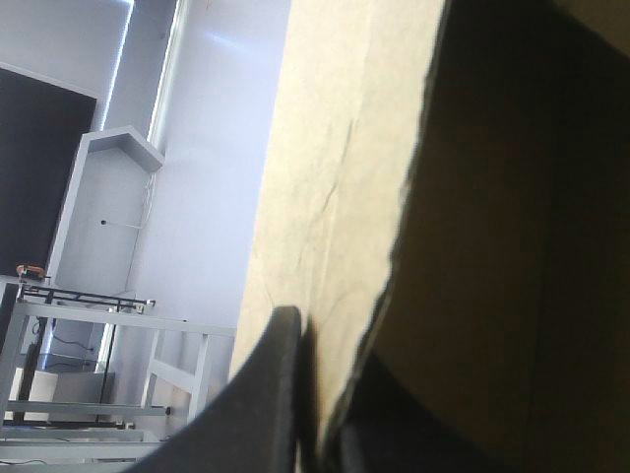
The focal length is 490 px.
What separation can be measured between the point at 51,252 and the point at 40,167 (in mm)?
500

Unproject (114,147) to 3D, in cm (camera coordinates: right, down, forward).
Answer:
(-120.8, -40.0, 301.5)

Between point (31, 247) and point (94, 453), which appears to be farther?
point (31, 247)

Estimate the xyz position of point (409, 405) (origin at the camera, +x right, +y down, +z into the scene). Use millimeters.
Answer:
(15, 30, 75)

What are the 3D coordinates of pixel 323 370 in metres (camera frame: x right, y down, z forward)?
(0.002, 0.028, 0.087)

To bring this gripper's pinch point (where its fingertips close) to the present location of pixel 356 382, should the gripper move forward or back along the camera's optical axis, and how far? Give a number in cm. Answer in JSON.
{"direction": "back", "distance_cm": 4.0}

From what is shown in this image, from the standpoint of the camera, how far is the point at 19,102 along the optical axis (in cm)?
281.2

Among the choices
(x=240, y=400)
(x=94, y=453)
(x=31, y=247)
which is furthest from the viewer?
(x=31, y=247)

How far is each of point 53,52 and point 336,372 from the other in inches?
135.16

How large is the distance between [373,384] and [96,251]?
310.3 centimetres

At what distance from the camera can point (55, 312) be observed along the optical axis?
60.03 inches

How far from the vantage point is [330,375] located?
83 mm

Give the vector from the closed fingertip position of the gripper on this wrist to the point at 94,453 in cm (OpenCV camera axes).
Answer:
(-74.0, 79.5, 156.3)

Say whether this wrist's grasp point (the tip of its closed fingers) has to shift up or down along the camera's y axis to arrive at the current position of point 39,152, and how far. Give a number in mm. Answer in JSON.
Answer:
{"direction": "up", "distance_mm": 378}

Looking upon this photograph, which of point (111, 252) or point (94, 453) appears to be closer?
point (94, 453)

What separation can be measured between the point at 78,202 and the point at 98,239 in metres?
0.25

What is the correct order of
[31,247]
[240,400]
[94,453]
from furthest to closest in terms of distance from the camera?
[31,247] → [94,453] → [240,400]

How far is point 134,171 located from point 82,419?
1.47 m

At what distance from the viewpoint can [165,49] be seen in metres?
3.34

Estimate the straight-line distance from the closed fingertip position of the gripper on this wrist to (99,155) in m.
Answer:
3.15

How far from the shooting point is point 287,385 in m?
0.08

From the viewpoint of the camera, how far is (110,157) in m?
3.01

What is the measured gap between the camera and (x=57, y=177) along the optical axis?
9.399 ft

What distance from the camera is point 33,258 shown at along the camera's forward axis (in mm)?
2751

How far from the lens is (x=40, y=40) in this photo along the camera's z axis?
9.663 ft

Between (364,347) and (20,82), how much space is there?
331.4 centimetres
